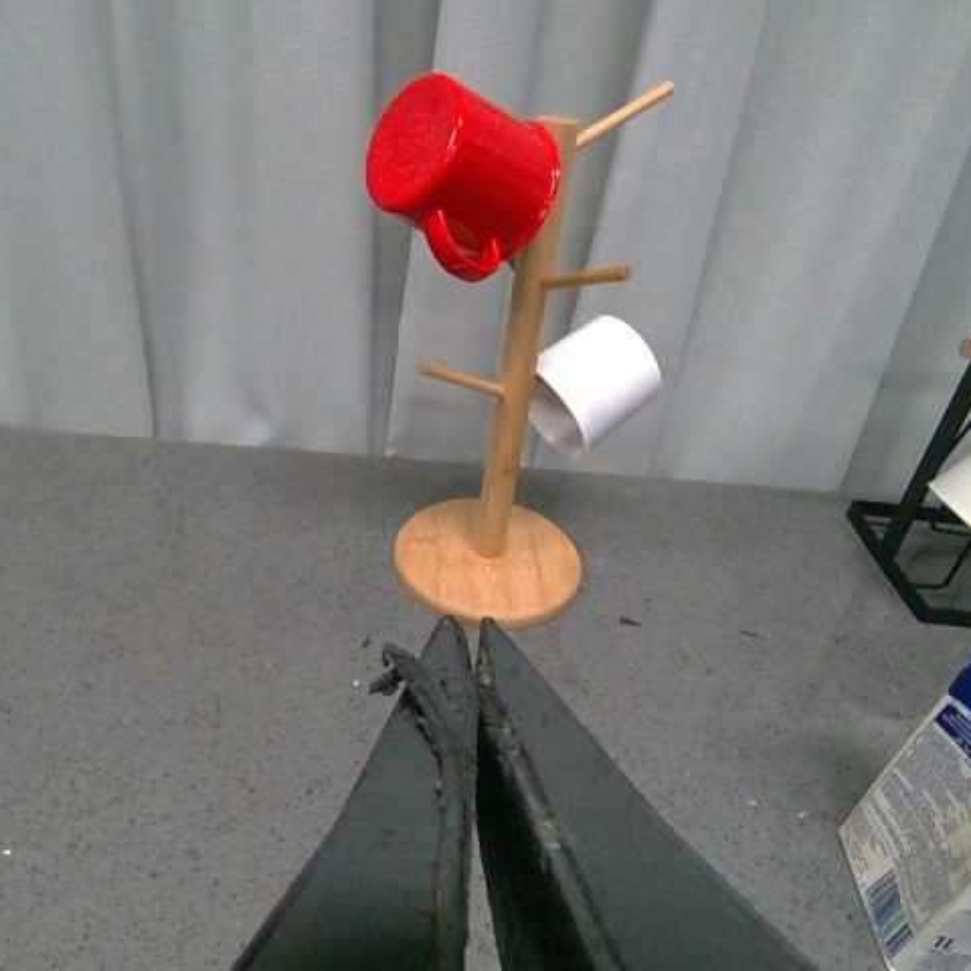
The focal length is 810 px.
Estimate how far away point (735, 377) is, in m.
0.642
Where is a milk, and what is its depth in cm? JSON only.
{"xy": [945, 810], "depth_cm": 33.9}
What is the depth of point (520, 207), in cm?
38.8
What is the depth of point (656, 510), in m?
0.647
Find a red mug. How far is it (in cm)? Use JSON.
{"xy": [460, 162], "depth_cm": 36.1}
